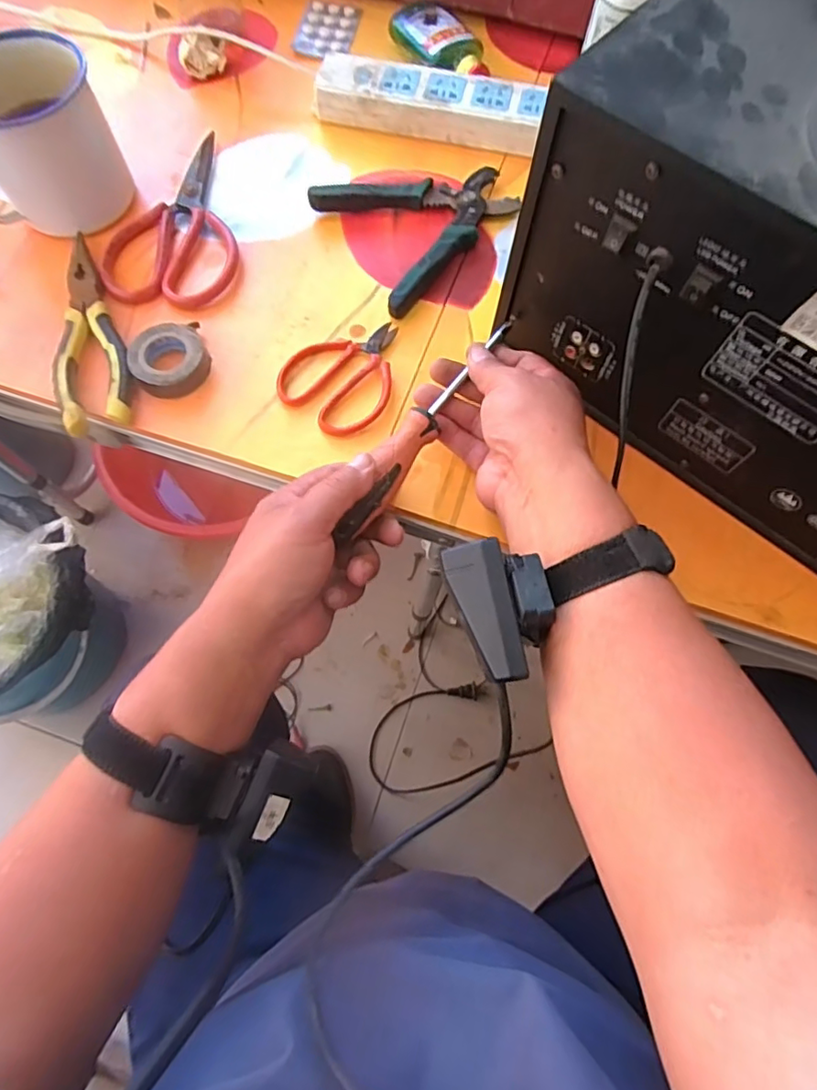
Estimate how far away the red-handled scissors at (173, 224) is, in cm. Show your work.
Edges: (215, 148), (100, 272)
Physical span across the line of sight ≈ 14.3 cm
Span in pixels = √((215 − 100)² + (272 − 148)²) = 169 px
Focal length ≈ 570 px
Distance from the camera = focal length × physical span / span in pixels = 570 × 14.3 / 169 = 48.2 cm
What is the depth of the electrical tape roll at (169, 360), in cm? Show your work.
Edges: (126, 360), (211, 360)
Physical span across the line of sight ≈ 6.3 cm
Span in pixels = 211 − 126 = 85 px
Distance from the camera = focal length × physical span / span in pixels = 570 × 6.3 / 85 = 42.2 cm
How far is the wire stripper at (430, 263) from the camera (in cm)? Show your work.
Edges: (387, 304), (520, 207)
Physical span across the line of sight ≈ 13.8 cm
Span in pixels = √((520 − 387)² + (304 − 207)²) = 165 px
Distance from the camera = focal length × physical span / span in pixels = 570 × 13.8 / 165 = 47.7 cm
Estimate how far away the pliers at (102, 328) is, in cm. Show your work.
Edges: (80, 234), (110, 420)
Physical span across the line of sight ≈ 14.3 cm
Span in pixels = √((110 − 80)² + (420 − 234)²) = 188 px
Distance from the camera = focal length × physical span / span in pixels = 570 × 14.3 / 188 = 43.4 cm
